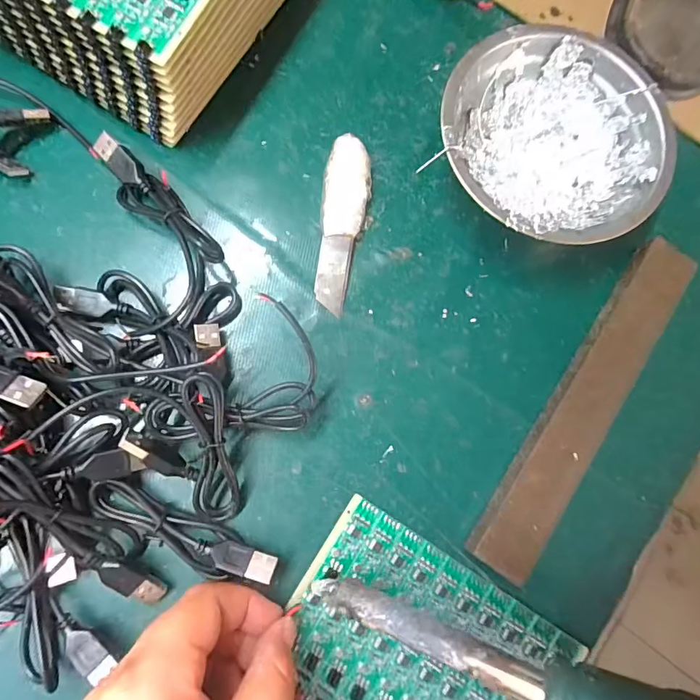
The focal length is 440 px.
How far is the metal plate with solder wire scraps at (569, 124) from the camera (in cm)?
25.1
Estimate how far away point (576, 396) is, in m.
0.232
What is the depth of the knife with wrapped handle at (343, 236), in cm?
25.0
